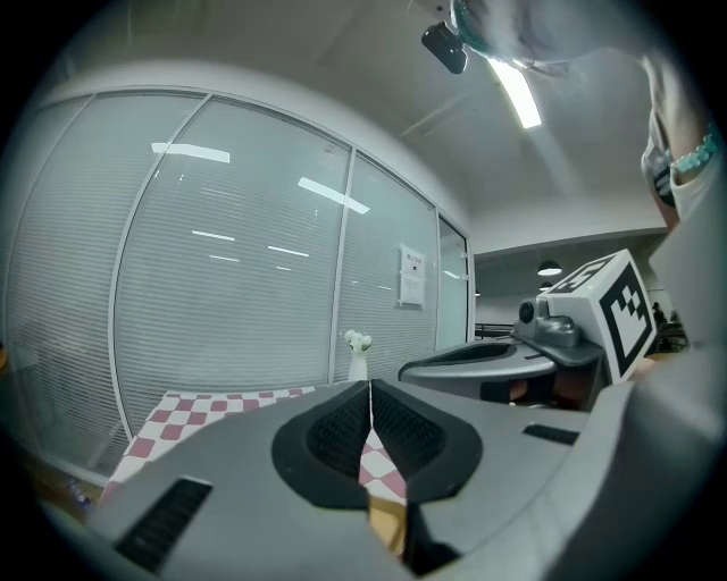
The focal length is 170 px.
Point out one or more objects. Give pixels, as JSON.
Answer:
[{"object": "container", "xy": [389, 531]}]

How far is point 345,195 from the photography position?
1.024m

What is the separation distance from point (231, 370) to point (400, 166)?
1.972m

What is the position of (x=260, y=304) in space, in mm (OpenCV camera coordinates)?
(-479, 60, 723)

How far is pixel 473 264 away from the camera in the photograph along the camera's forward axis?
7.329 feet

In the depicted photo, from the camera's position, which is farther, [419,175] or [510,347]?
[419,175]

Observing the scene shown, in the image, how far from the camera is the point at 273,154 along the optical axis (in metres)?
0.755

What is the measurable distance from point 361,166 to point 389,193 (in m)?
0.307

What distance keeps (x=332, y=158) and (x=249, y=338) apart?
1.209 meters

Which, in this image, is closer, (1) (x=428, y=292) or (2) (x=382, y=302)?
(2) (x=382, y=302)

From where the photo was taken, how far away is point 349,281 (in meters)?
1.015

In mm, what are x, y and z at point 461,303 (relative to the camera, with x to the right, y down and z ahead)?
(1255, 153, 2032)

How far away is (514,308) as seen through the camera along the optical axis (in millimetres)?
4367

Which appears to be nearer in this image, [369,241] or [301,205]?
[301,205]

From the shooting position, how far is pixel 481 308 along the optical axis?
516.9 centimetres

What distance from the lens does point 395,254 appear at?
49.95 inches

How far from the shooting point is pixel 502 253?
2.049 meters

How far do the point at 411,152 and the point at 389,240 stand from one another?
4.092 feet
